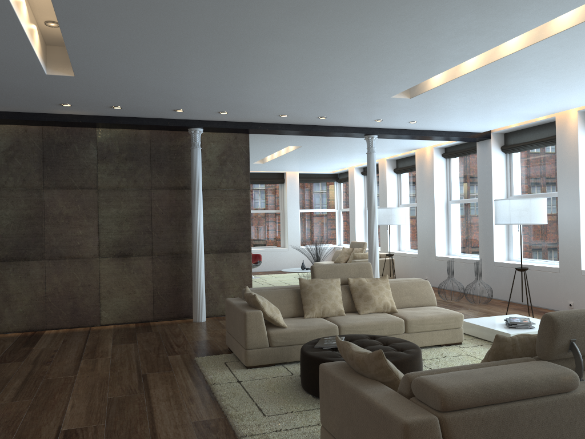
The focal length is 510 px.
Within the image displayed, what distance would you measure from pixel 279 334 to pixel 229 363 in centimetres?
63

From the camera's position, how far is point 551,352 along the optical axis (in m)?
2.69

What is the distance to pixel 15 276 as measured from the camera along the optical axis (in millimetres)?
7059

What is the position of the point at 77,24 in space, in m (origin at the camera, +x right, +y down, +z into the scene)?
(-1.64, -1.49, 3.87)

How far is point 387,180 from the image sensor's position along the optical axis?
12.8m

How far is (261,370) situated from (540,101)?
16.6ft

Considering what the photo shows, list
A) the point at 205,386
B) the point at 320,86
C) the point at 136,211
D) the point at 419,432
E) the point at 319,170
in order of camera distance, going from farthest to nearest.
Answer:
the point at 319,170, the point at 136,211, the point at 320,86, the point at 205,386, the point at 419,432

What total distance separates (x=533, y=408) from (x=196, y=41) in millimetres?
3613

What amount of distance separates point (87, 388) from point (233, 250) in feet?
12.4

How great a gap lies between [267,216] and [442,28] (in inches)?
464

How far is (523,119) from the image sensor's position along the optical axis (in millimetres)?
7933

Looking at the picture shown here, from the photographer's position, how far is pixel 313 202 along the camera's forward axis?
53.0ft

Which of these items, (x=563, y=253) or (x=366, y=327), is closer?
(x=366, y=327)

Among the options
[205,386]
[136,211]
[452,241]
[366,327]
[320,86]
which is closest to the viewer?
[205,386]

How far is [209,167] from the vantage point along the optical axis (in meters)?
7.95

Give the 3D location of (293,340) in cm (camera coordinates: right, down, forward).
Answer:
(1, 122, 512)

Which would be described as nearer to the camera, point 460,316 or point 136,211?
point 460,316

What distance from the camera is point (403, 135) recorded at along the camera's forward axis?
8628 mm

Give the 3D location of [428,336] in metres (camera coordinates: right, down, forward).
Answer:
(1.51, 1.30, 5.64)

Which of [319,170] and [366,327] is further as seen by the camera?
[319,170]

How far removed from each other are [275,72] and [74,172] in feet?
12.3

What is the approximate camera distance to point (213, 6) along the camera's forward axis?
11.8ft

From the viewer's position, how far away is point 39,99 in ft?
19.9
